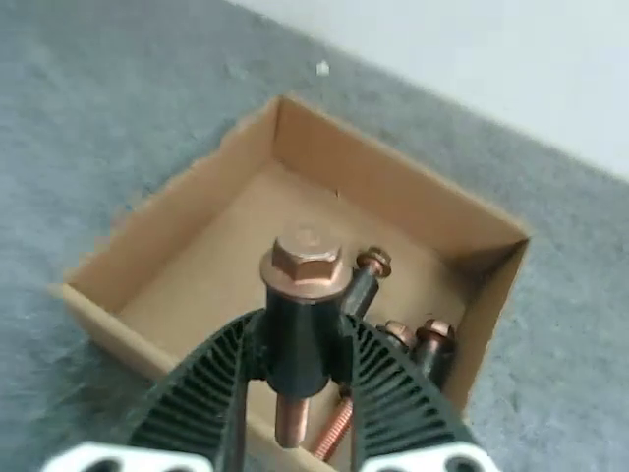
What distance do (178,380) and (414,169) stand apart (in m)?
0.18

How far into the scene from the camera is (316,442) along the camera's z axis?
196 millimetres

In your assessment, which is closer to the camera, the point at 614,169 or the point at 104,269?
the point at 104,269

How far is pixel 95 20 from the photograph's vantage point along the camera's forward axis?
33.7cm

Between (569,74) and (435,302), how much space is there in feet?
0.65

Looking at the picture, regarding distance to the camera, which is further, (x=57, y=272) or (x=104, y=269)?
(x=57, y=272)

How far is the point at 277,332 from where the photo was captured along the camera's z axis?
10.8 centimetres

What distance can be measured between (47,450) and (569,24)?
0.37 metres

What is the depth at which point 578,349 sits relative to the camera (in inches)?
9.97

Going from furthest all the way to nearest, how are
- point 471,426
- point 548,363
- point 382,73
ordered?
point 382,73
point 548,363
point 471,426

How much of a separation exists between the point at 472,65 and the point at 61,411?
33.9 centimetres

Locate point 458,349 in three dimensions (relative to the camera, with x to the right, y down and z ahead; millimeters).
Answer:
(67, 57, 225)

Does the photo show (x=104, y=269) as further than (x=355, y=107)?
No

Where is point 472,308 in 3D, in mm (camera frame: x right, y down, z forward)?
(83, 41, 251)

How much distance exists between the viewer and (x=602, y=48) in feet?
0.96

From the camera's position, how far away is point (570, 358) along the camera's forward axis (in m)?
0.25

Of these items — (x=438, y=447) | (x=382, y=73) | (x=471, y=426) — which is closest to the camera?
(x=438, y=447)

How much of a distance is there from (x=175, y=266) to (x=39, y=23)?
23.5cm

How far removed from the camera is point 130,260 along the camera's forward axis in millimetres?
195

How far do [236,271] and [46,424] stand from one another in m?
0.10

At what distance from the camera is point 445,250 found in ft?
0.86

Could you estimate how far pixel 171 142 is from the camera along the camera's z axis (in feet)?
0.93

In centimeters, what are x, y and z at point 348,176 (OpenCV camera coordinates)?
(1.4, -3.6, 26.4)
